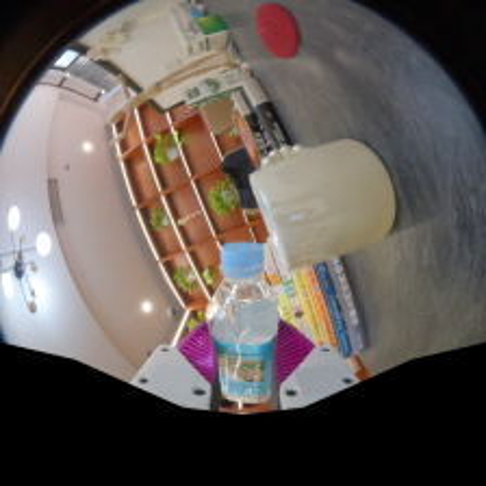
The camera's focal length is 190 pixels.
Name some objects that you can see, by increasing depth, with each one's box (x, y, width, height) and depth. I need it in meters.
white ceramic mug: [250, 139, 145, 132]; 0.096 m
book: [325, 258, 44, 98]; 0.199 m
book: [315, 263, 36, 95]; 0.248 m
book: [304, 267, 37, 84]; 0.254 m
book: [291, 271, 37, 74]; 0.279 m
green white box: [184, 69, 61, 39]; 0.282 m
green potted plant: [154, 130, 35, 35]; 2.007 m
green potted plant: [187, 310, 19, 22]; 2.157 m
green potted plant: [208, 178, 31, 37]; 2.183 m
green potted plant: [150, 208, 19, 22]; 2.246 m
green potted plant: [174, 267, 23, 28]; 2.409 m
green potted plant: [202, 267, 15, 22]; 2.422 m
wooden shelf: [117, 104, 150, 208]; 2.493 m

